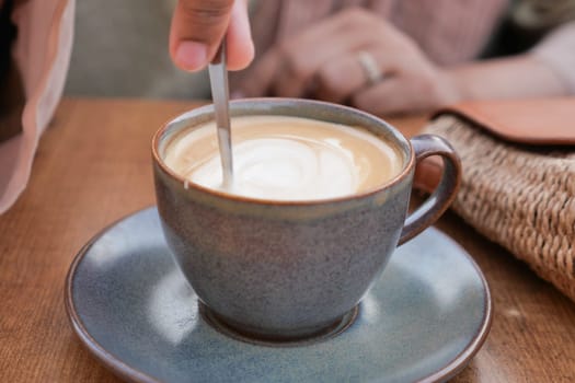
Q1. What's the spatial distance between the cup rim at (279, 202) and the ceramic coffee cup at (292, 236)?
A1. 1.3 cm

Q2. Any idea how wide the ceramic coffee cup is?
A2. 9.6 cm

Q3. Roughly how long would you say the cup rim at (279, 202) is?
A3. 8.8 cm

Q4. Can you tell me which is farther away, the silver ring or the cup rim at (279, 202)?
A4. the silver ring

